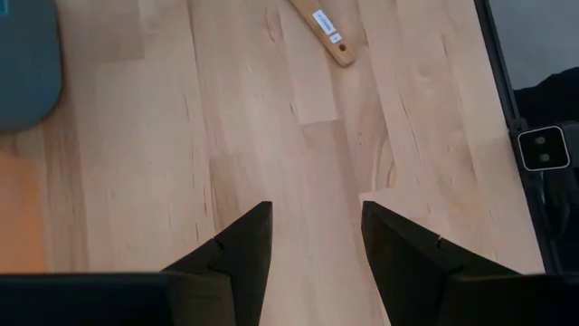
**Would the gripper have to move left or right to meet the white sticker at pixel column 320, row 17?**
Right.

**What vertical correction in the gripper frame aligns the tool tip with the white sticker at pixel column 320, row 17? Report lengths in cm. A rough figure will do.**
10 cm up.

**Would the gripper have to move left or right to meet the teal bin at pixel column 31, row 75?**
Left.

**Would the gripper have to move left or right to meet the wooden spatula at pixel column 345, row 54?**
Right.

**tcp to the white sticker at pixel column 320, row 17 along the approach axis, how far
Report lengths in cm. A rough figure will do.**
24 cm.

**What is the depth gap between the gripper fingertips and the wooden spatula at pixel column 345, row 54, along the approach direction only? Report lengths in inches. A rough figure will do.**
9 in.

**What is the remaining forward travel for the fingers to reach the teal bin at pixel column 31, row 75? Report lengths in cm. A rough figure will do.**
13 cm.

